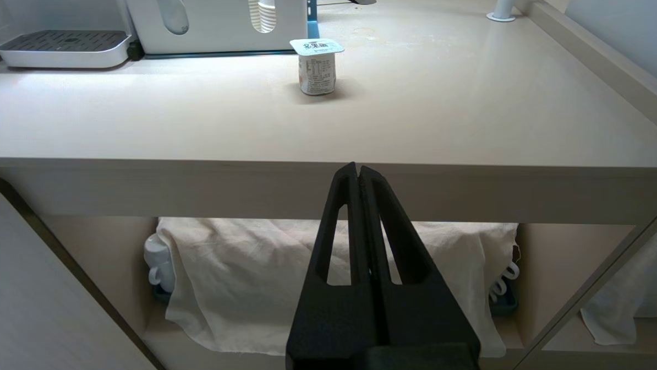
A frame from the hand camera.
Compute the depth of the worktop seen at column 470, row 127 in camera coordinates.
44.4 centimeters.
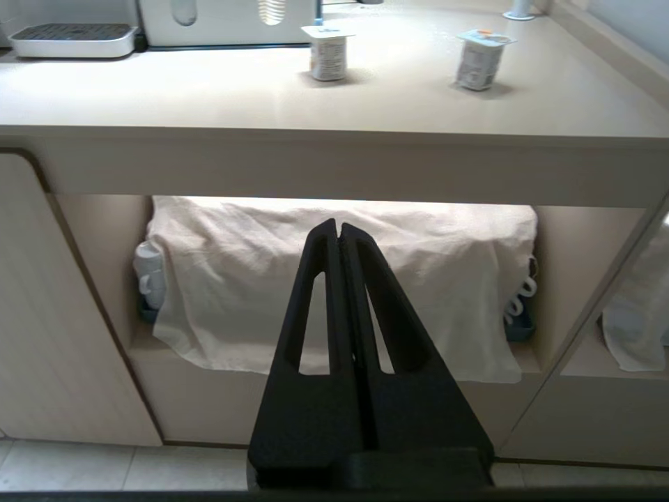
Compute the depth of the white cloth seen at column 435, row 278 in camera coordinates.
84.5 centimeters.
